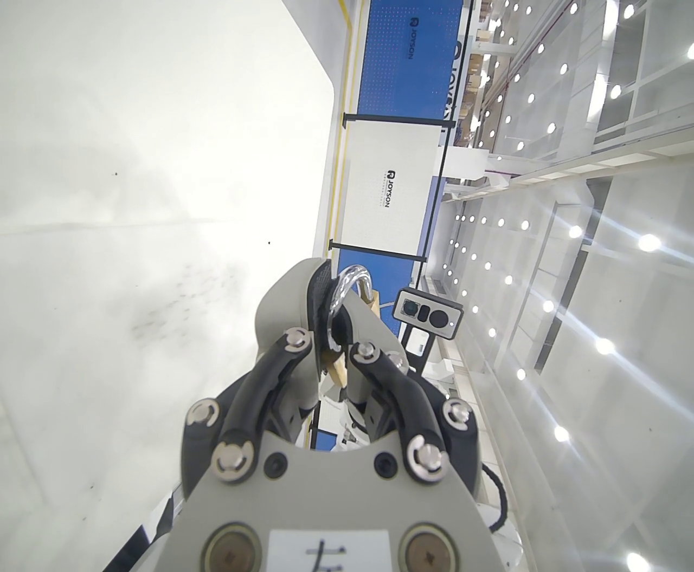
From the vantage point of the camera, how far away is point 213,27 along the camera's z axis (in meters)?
0.210

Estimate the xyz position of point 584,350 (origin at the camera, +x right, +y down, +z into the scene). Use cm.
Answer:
(401.6, 105.8, 399.3)

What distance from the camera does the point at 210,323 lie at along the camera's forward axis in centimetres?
30.6

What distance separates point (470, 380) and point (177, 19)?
7552mm

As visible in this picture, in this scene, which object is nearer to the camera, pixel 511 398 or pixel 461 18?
pixel 461 18

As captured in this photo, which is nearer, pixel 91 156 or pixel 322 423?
pixel 91 156

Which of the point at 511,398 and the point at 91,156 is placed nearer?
the point at 91,156

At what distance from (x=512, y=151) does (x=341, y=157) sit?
5.019 meters

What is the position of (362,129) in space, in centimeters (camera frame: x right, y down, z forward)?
(26.7, -164.8, 268.7)

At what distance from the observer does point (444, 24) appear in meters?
2.167

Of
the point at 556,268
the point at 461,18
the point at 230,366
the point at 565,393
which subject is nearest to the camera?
the point at 230,366

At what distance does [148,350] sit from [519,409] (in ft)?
21.450

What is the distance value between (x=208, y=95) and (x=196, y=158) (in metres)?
0.058

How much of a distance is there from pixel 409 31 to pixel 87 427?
3.339m

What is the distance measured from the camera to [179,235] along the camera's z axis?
9.18 inches

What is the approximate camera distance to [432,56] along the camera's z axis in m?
2.290

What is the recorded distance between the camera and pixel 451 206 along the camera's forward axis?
743.3cm

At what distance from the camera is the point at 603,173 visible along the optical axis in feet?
13.189

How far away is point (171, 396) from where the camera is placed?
10.52 inches

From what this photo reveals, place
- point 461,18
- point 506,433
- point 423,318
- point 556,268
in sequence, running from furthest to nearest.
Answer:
point 506,433 → point 556,268 → point 461,18 → point 423,318

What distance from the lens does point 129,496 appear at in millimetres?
238

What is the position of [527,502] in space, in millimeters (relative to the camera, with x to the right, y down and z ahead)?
(3447, 3930, 4333)

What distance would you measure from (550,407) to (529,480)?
4.639 ft
